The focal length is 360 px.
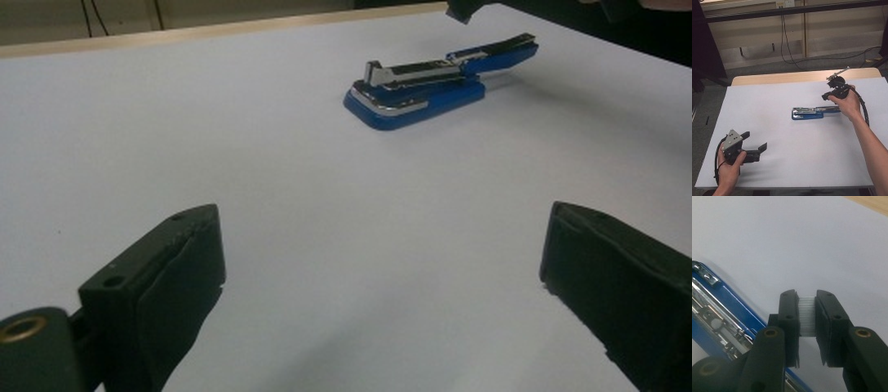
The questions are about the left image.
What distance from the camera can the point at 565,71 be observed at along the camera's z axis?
406 millimetres

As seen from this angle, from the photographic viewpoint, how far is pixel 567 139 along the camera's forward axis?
0.293m

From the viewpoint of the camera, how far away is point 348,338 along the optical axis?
6.03 inches

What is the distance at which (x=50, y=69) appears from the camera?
0.292 meters

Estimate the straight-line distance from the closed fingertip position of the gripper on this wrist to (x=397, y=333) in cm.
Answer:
7.0

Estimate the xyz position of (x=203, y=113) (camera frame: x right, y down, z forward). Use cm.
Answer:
(-10.8, -6.3, 26.7)

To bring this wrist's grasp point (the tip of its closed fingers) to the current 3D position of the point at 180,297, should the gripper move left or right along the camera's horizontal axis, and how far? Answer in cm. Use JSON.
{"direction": "left", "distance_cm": 4.2}

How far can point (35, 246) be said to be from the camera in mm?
170

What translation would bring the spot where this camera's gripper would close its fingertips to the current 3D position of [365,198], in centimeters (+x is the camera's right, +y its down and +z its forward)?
(0.2, -0.6, 10.4)

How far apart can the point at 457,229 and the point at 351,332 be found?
9.1 cm

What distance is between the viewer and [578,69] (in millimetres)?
416

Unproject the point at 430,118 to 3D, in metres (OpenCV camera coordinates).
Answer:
(0.070, -0.065, 0.295)

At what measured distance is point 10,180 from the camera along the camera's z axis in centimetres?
19.9

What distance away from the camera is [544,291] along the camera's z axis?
0.593 feet

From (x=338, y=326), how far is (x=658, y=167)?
289 mm

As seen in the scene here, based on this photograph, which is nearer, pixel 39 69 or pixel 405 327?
pixel 405 327

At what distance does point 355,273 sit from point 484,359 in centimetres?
6.9

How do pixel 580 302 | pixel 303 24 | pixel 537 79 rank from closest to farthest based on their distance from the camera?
pixel 580 302
pixel 537 79
pixel 303 24

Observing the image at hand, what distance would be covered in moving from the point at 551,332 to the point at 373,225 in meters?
0.101

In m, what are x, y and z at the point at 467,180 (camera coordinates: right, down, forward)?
(0.082, -0.011, 0.240)

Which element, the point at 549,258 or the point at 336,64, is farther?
the point at 336,64

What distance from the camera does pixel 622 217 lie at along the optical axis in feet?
0.752

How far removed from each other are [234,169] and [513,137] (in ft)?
0.716

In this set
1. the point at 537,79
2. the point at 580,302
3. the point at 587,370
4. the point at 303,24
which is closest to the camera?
the point at 580,302

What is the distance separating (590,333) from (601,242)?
0.126 metres

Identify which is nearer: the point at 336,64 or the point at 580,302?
the point at 580,302

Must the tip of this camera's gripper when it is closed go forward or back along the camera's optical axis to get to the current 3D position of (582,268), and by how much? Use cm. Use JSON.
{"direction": "back", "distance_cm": 3.6}
